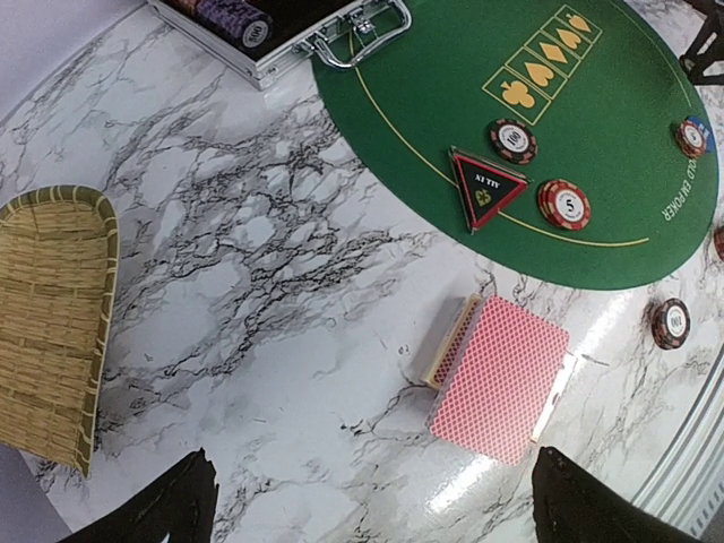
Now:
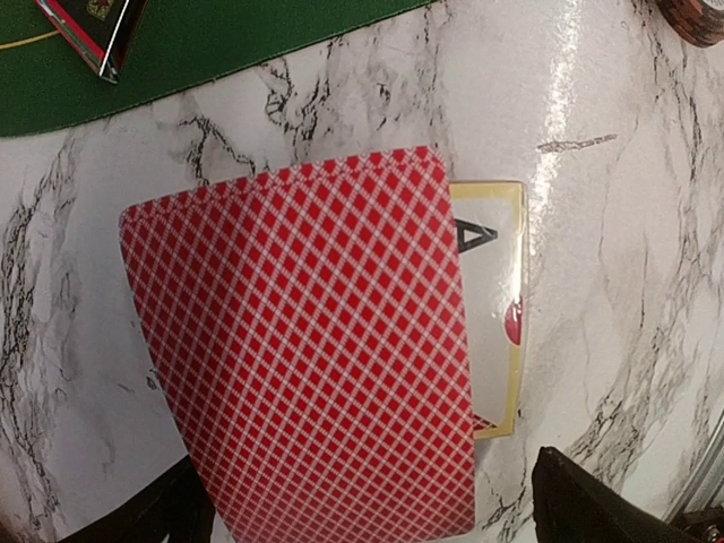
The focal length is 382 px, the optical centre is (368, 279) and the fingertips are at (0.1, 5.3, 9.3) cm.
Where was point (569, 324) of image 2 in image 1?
[563, 423]
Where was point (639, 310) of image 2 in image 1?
[590, 436]
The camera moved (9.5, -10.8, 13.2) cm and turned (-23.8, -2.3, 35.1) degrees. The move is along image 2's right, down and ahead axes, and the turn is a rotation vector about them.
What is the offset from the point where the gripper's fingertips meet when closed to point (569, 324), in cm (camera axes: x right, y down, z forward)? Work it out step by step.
Match in image 1: (563, 423)
Lens distortion: significant, but it mostly cancels in the depth
Corrected for the turn = (563, 423) rotated by (23.8, 2.3, -35.1) degrees = (582, 125)
Disparity in y = 125 - 324 = -199 px
Pixels from centre = 125 - 279 = -154 px
Depth = (focal length * move down - pixels from centre * move ahead) / disparity = (382 * (-10.8) - (-154) * 13.2) / (-199) = (-4125.6 - (-2032.8)) / (-199) = -2092.8 / (-199) = 10.5 cm
Right of the camera ~ 6.1 cm
Down from the camera ~ 1.4 cm
From the fingertips = (right, down, depth) - fingertips = (6.1, 1.4, 10.5) - (0.1, 5.3, 9.3) = (6.0, -3.9, 1.2) cm
Would closing now pinch that exact spot? no
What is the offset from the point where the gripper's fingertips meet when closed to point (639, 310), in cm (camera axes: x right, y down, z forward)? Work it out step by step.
Match in image 1: (590, 436)
Lens distortion: significant, but it mostly cancels in the depth
Corrected for the turn = (590, 436) rotated by (23.8, 2.3, -35.1) degrees = (612, 120)
Disparity in y = 120 - 310 = -190 px
Pixels from centre = 120 - 279 = -159 px
Depth = (focal length * move down - pixels from centre * move ahead) / disparity = (382 * (-10.8) - (-159) * 13.2) / (-190) = (-4125.6 - (-2098.8)) / (-190) = -2026.8 / (-190) = 10.7 cm
Right of the camera ~ 9.2 cm
Down from the camera ~ 1.1 cm
From the fingertips = (right, down, depth) - fingertips = (9.2, 1.1, 10.7) - (0.1, 5.3, 9.3) = (9.1, -4.2, 1.4) cm
Would closing now pinch that exact spot? no
